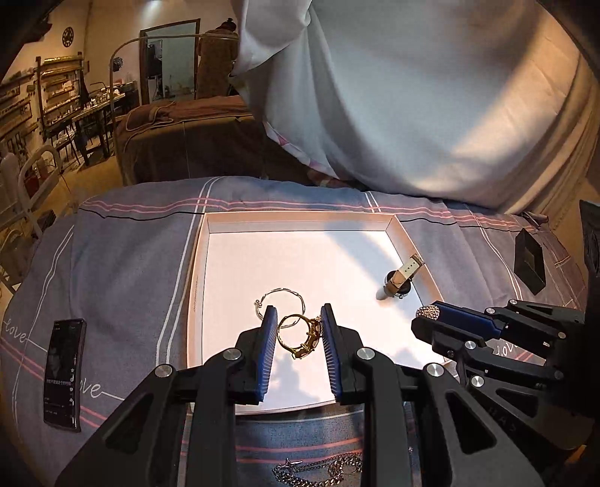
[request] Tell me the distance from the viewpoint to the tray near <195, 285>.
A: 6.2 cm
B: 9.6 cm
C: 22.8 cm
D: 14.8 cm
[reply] C
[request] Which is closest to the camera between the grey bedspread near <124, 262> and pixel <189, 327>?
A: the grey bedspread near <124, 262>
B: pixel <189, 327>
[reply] B
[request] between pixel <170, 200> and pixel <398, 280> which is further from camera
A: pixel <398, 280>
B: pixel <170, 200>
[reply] B
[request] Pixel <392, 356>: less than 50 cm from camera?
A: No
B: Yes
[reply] B
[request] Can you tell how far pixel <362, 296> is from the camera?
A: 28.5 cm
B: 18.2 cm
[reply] A
